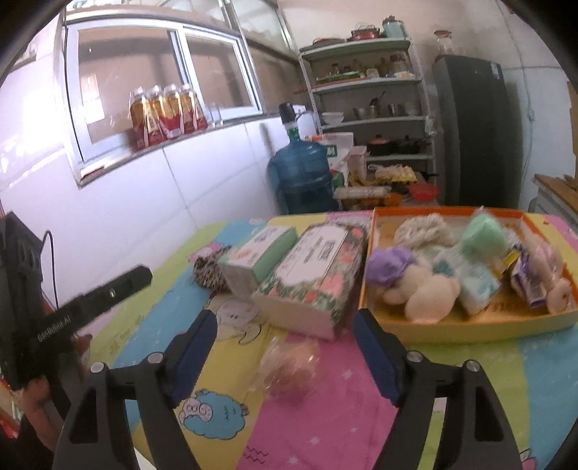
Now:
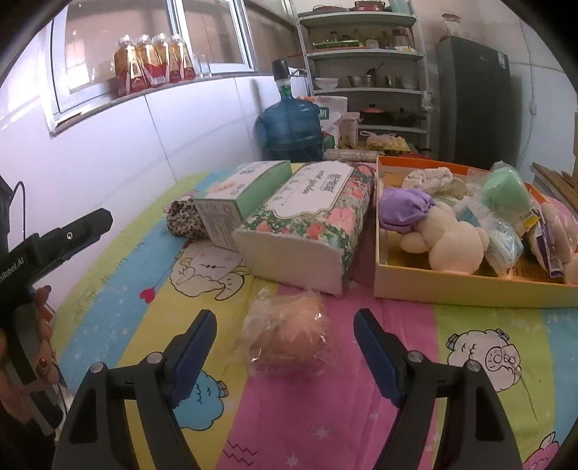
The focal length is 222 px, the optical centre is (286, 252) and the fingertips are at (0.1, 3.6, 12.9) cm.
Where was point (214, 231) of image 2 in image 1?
[235, 287]
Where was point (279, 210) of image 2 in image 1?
[285, 278]
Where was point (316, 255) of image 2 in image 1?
[311, 315]
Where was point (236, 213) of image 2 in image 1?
[253, 277]
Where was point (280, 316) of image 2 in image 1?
[285, 358]
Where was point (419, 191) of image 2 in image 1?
[401, 250]
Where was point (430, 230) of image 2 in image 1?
[406, 285]
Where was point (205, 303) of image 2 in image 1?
[230, 346]
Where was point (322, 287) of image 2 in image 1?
[319, 335]
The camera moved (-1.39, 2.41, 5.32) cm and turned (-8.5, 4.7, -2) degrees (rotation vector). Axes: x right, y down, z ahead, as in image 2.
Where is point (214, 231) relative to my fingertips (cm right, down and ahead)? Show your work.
Match in image 1: (235, 287)
Lens distortion: too large to triangulate
Depth by eye ≈ 22.3 cm
Right of the camera ≈ -7.6 cm
Down from the camera ≈ -2.2 cm
Offset = (right, down, depth) − fingertips = (-7.6, -2.2, 22.3) − (0.1, 3.6, 12.9) = (-7.7, -5.8, 9.4) cm
Is that point where the fingertips would close? no
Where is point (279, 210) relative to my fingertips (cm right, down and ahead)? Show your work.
Match in image 1: (285, 278)
Lens distortion: small
With the camera's turn undone = (285, 278) rotated by (8.5, -4.7, 2) degrees = (266, 245)
Shift in y = 245 − 210 = 35 px
Pixels from centre = 245 − 252 = -7 px
Depth = (focal length × move down − pixels from centre × move ahead) / shift = (222 × 2.41 − (-7) × 5.32) / 35 = (535.02 − (-37.24)) / 35 = 572.26 / 35 = 16.4 cm
Right of the camera = (x − centre x) × depth / focal length = (279 − 286) × 16.4 / 222 = -0.5 cm
Down from the camera = (y − centre y) × depth / focal length = (210 − 252) × 16.4 / 222 = -3.1 cm
Offset = (right, down, depth) − fingertips = (-0.5, -3.1, 16.4) − (0.1, 3.6, 12.9) = (-0.6, -6.7, 3.5) cm
Is that point where the fingertips would close? no
